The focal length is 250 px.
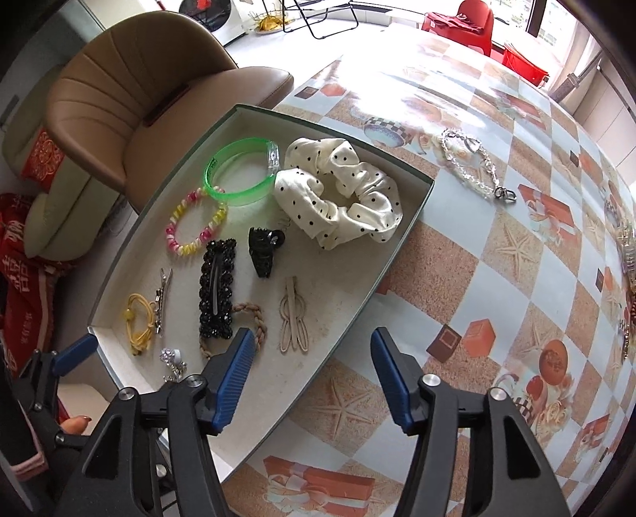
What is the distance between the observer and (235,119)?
0.694 ft

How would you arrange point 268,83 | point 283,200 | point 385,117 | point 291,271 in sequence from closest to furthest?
point 283,200 → point 291,271 → point 385,117 → point 268,83

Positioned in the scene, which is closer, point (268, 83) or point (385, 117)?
point (385, 117)

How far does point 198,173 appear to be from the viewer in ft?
0.71

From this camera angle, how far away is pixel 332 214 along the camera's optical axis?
157 mm

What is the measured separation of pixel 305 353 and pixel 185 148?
1.575 ft

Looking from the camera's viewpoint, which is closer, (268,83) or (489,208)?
(489,208)

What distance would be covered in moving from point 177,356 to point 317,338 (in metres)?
0.12

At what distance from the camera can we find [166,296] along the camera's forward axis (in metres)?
0.20

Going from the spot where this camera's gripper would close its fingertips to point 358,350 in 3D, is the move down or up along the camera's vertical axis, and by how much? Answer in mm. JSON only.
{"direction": "down", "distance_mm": 20}

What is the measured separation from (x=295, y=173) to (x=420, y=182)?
0.09 m

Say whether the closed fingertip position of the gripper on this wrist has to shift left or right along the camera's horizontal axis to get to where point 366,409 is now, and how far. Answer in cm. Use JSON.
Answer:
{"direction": "right", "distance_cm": 4.0}

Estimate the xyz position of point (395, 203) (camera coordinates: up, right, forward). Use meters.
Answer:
(0.052, 0.064, 0.175)

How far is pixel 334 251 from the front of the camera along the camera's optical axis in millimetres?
183

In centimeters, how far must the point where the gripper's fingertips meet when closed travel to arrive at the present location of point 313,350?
4.6

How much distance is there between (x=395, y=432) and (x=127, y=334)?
0.27m

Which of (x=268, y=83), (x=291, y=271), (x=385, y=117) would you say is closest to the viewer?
(x=291, y=271)

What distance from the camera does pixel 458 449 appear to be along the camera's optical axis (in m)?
0.13

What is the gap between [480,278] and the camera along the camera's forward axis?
16.4cm

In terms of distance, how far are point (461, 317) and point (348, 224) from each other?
11.3 cm

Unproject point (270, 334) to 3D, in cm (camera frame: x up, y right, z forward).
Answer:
(-4.6, -3.1, 17.7)

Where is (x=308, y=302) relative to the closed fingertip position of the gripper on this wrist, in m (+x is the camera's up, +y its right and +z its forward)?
(0.015, -0.004, 0.049)

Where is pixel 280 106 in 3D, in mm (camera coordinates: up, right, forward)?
(194, -36, 239)

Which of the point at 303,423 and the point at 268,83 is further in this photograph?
the point at 268,83

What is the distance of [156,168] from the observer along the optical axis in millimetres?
422

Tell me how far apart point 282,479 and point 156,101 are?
0.92 meters

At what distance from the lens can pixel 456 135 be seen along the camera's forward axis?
0.20 m
